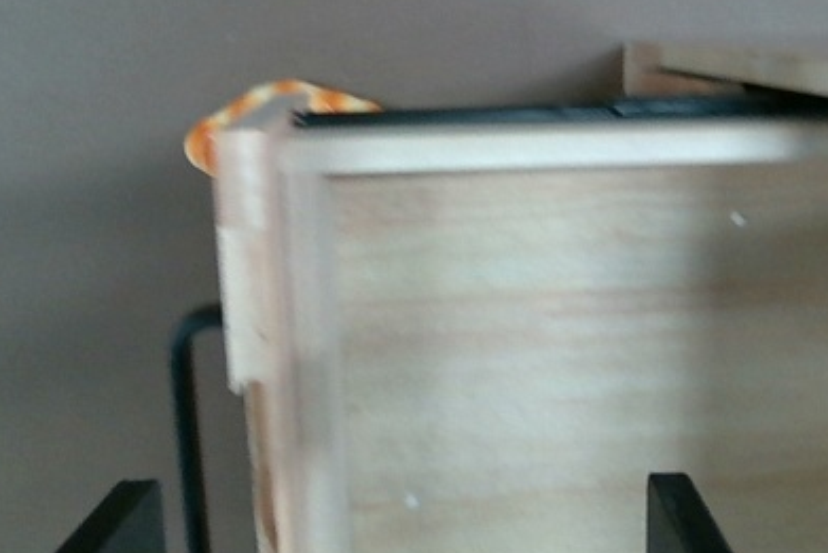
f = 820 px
jaw alignment to the black handle seen at (193, 484) = left: 3.9 inches / down: 3.9 inches
the drawer seen at (562, 390) along-axis offset from the jaw tips = 9.1 inches
sideways offset of the drawer seen at (562, 390) from fingertips = right: 2.5 inches
fingertip plane to the black handle seen at (193, 484) = 6.5 inches
